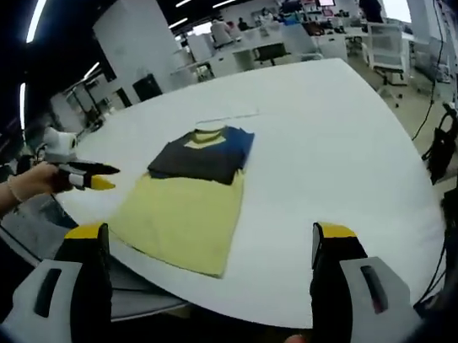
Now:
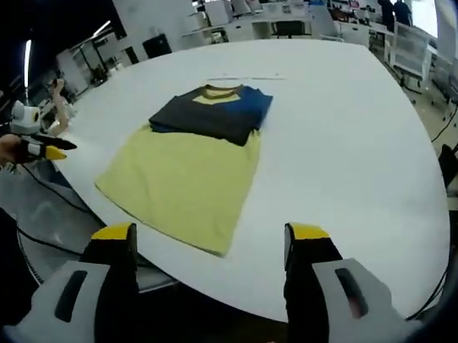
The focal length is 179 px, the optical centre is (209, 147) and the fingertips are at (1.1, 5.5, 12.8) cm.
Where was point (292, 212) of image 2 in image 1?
[278, 234]
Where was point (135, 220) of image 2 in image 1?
[145, 255]
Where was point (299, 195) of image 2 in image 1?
[283, 218]
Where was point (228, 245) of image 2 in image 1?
[224, 268]
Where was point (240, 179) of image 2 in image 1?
[230, 214]
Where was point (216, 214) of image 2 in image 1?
[212, 243]
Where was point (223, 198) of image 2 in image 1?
[217, 230]
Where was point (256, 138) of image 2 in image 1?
[241, 177]
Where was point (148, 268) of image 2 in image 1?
[161, 295]
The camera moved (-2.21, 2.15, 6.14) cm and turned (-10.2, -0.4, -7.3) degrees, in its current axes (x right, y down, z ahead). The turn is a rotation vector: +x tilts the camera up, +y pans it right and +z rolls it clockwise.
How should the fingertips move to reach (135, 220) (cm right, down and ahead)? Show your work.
In image 1: (145, 255)
Lens distortion: too large to triangulate
Depth by eye ≈ 28.8 cm
Right of the camera ≈ -13.7 cm
Down from the camera ≈ 13.5 cm
Offset = (right, down, depth) - fingertips = (-13.7, 13.5, 28.8) - (1.1, 5.5, 12.8) = (-14.8, 8.0, 16.0) cm
Between the fingers? no
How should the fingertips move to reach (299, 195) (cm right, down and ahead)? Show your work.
In image 1: (283, 218)
Lens distortion: too large to triangulate
Depth by eye ≈ 23.8 cm
Right of the camera ≈ 13.5 cm
Down from the camera ≈ 7.2 cm
Offset = (right, down, depth) - fingertips = (13.5, 7.2, 23.8) - (1.1, 5.5, 12.8) = (12.4, 1.7, 11.0) cm
Between the fingers? no
